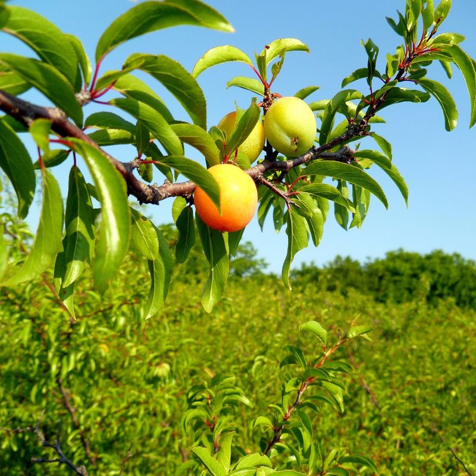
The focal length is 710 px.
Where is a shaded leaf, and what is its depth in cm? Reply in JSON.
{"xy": [78, 228], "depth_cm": 27.9}
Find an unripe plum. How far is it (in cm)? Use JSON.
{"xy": [228, 199], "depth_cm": 28.4}
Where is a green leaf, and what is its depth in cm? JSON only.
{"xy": [109, 213], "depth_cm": 23.1}
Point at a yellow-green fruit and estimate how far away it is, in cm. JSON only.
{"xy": [290, 126], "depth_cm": 32.6}
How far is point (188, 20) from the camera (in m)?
0.229
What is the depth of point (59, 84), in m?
0.232
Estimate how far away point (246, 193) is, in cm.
29.0
